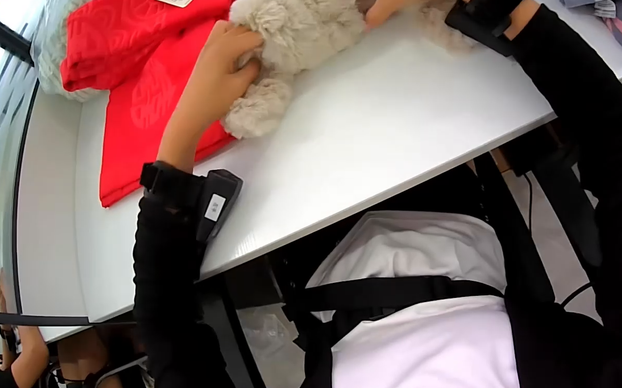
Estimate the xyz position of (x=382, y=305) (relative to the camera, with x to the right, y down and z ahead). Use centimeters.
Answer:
(7.0, 11.3, 30.2)

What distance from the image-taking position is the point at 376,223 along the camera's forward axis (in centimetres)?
36.0

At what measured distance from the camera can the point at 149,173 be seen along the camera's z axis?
26.4cm

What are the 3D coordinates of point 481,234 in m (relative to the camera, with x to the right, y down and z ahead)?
(0.208, 0.051, 0.353)

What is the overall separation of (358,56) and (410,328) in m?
0.266

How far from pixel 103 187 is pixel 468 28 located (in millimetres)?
495

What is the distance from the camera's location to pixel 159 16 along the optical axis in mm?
365

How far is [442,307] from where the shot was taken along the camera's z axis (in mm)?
276

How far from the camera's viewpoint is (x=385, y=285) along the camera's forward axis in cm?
31.4

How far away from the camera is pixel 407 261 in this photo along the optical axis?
31.4cm

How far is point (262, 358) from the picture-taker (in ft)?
3.223

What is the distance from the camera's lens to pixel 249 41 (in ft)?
0.875

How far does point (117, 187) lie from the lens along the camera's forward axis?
0.388 meters

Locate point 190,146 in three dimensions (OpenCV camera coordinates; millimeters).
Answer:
(-111, -42, 276)
